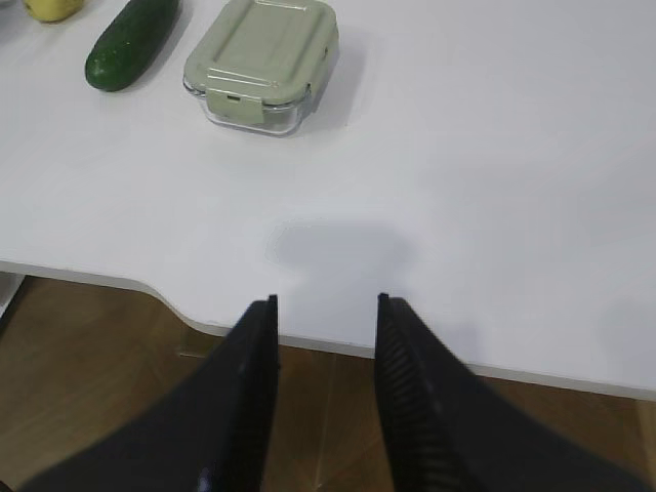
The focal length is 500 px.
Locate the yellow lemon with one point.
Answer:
(51, 9)

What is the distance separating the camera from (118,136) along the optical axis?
436 mm

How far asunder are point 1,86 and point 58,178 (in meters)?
0.139

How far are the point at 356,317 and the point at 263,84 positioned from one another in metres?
0.191

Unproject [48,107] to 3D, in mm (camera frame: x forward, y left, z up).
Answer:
(455, 253, 108)

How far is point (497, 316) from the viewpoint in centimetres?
34.4

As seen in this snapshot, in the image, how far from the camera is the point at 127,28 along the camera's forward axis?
0.465m

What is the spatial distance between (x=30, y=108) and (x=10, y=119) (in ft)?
0.063

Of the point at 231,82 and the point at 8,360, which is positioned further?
the point at 8,360

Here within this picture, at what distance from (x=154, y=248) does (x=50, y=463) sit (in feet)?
3.168

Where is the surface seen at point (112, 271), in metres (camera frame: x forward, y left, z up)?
(0.361, 0.155, -0.031)

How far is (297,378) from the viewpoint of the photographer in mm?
1183

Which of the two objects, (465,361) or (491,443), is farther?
(465,361)

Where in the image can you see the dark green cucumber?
(128,43)

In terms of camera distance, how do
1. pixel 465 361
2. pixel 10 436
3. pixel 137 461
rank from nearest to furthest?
pixel 137 461 → pixel 465 361 → pixel 10 436

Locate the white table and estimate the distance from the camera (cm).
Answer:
(492, 154), 42.9 cm

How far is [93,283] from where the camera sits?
371 mm

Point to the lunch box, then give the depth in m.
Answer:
[263, 62], 0.403 m

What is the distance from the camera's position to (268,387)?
0.104 metres

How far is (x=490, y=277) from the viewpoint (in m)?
0.361

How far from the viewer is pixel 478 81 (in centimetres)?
48.2
